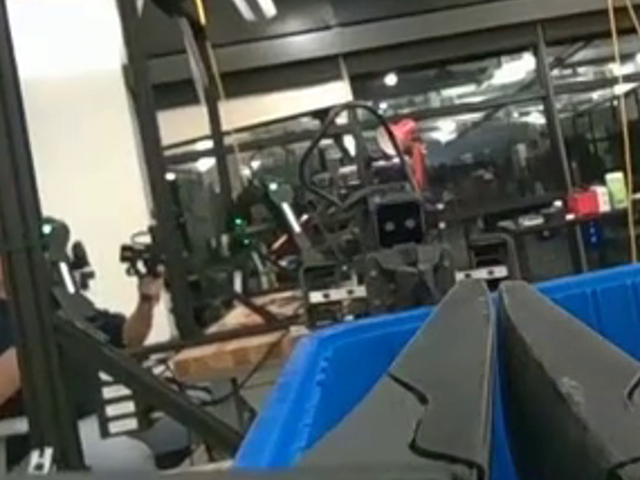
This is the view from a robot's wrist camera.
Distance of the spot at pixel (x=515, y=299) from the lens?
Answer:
97 mm, roughly.
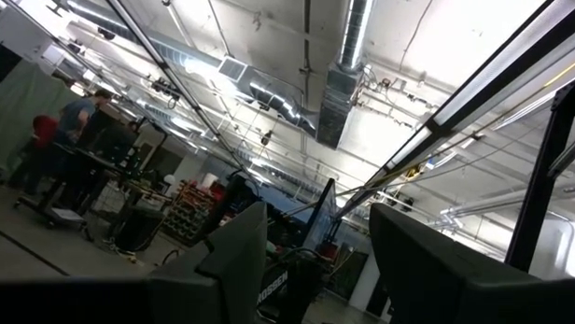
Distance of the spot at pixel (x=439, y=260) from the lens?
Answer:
64 mm, roughly.
